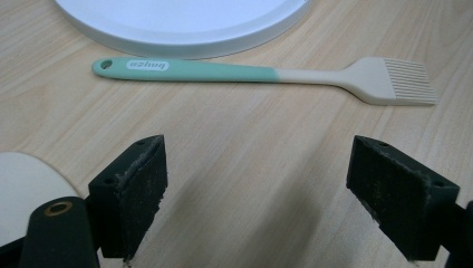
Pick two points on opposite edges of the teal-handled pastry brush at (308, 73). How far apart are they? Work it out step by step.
Physical span ≈ 18.0 cm
Edge pixels: (133, 56), (430, 86)
Span in the image = √((430 - 133)² + (86 - 56)²) = 299 px
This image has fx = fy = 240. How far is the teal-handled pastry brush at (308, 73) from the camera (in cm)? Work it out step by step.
Depth = focal length · physical span / span in the image = 240 · 18.0 / 299 = 14.4 cm
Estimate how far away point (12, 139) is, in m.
0.126
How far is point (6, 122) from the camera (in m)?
0.130
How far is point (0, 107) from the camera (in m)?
0.134
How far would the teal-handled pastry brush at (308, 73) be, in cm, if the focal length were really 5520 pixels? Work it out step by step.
Depth = focal length · physical span / span in the image = 5520 · 18.0 / 299 = 332.3 cm
